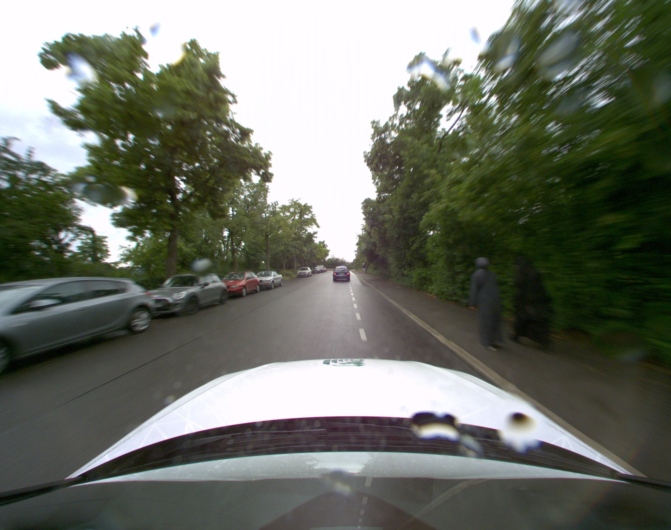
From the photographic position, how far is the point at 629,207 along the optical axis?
3.15m

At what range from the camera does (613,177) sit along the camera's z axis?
3434 mm

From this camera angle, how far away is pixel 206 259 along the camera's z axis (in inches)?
912

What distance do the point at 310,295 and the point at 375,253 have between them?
427 inches

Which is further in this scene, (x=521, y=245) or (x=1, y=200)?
(x=1, y=200)

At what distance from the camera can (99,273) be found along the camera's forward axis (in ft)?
40.5

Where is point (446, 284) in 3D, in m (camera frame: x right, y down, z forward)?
(3.90, 0.76, 9.21)

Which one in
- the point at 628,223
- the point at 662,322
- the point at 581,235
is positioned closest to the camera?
the point at 662,322

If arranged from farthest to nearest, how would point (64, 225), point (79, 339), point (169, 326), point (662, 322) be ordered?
point (64, 225) → point (169, 326) → point (79, 339) → point (662, 322)

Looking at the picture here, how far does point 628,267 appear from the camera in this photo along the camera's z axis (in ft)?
12.0

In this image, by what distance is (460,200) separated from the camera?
541 centimetres

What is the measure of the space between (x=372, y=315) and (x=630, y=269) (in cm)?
537

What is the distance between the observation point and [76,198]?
11.7 m

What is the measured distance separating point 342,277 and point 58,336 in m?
20.4

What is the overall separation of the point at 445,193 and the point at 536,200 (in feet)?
7.58

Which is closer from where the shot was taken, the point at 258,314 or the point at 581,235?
the point at 581,235

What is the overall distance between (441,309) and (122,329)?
27.9 feet

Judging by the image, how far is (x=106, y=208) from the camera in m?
13.9

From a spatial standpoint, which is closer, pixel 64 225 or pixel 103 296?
pixel 103 296

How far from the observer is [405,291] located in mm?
13389

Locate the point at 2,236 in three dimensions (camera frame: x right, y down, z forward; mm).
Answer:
(-11339, -887, 8425)

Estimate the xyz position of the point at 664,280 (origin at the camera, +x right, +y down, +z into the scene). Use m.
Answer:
(4.11, 0.21, 3.18)

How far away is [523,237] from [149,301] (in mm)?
9217
